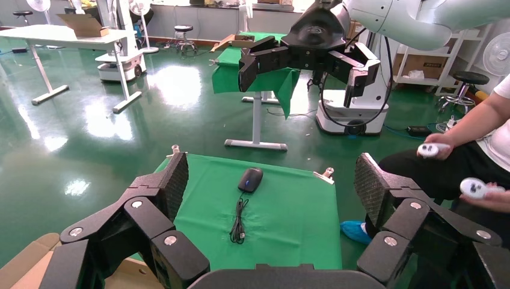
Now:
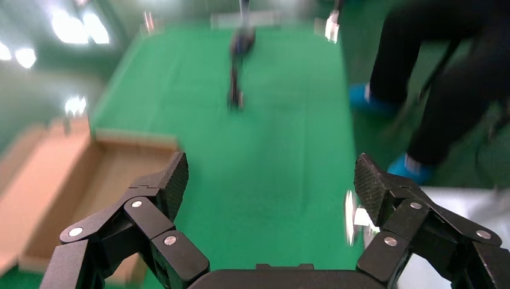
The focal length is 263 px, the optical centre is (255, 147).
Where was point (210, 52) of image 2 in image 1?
[221, 181]
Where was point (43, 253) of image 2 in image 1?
out of view
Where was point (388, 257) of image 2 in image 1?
on the gripper
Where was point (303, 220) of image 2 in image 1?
out of view
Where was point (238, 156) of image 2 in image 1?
out of view
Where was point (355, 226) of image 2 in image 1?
out of view
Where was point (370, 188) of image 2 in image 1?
on the gripper
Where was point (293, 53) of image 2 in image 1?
[293, 192]
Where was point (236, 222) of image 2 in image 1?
out of view
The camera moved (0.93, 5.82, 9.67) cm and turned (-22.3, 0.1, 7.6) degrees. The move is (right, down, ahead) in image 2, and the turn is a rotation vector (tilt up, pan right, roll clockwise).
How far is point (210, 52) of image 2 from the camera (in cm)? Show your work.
Match in image 1: (221, 181)
Lens distortion: small
With the camera's turn undone = (221, 181) rotated by (22.3, -0.1, -7.6) degrees = (218, 82)
Disparity in y = 82 - 52 = 30 px
Pixels from centre = 82 - 147 = -65 px
Depth = (focal length * move down - pixels from centre * move ahead) / disparity = (263 * 5.82 - (-65) * 9.67) / 30 = (1530.66 - (-628.55)) / 30 = 2159.21 / 30 = 72.0 cm
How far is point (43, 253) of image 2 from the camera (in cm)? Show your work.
Match in image 1: out of view, so can't triangulate
Depth: about 43.2 cm
